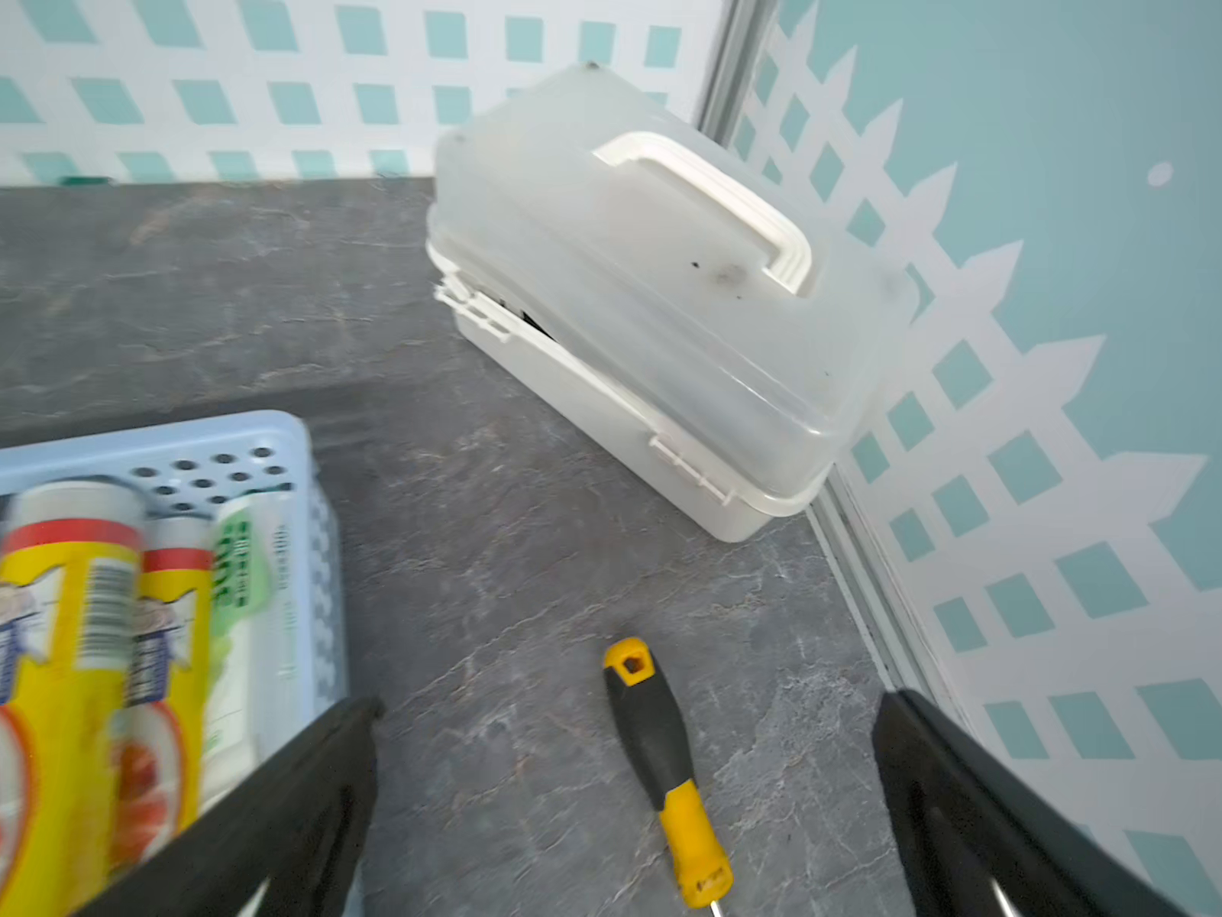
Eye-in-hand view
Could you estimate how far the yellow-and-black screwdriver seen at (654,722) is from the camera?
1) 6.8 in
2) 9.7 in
2)
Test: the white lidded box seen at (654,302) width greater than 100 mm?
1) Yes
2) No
1)
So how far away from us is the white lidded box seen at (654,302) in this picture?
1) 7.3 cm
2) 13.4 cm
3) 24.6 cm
3)
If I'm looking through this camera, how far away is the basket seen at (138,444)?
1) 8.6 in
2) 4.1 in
1)
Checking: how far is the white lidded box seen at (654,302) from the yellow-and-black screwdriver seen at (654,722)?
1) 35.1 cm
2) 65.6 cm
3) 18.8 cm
3)
